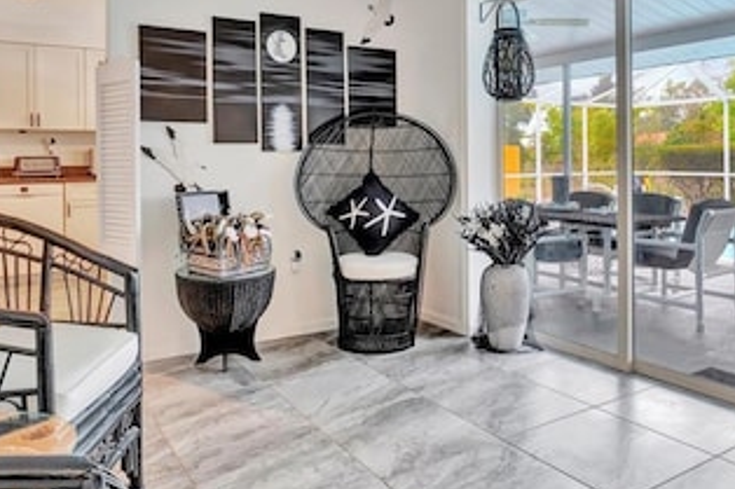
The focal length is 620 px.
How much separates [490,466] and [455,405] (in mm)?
576

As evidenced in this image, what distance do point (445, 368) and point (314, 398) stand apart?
794mm

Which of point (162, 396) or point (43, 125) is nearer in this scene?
point (162, 396)

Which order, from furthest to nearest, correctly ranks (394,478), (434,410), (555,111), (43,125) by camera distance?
(43,125), (555,111), (434,410), (394,478)

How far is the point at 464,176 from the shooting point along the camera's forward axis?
13.3ft

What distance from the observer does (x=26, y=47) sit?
5910 mm

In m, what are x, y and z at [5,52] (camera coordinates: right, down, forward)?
(-3.42, -1.84, 5.82)

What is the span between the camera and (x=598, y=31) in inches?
133

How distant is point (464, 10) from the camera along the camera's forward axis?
3864 millimetres

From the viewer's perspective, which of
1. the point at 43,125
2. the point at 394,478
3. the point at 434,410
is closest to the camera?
the point at 394,478

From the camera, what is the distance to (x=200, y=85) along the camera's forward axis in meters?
3.69

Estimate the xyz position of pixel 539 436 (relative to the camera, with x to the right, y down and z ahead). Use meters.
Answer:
(0.71, 0.76, 2.67)

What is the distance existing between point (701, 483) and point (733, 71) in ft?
6.01

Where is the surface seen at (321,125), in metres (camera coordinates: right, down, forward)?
(-0.30, -0.81, 4.09)

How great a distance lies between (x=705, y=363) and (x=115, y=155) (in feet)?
10.7

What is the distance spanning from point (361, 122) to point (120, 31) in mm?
1612

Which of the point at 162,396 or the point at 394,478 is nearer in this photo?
the point at 394,478

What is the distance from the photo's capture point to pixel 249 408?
10.0ft

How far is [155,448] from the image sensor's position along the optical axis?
268 centimetres

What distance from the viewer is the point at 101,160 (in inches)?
138

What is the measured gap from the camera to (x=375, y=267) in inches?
147

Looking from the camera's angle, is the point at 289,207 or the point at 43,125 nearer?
the point at 289,207

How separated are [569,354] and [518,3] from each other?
86.1 inches
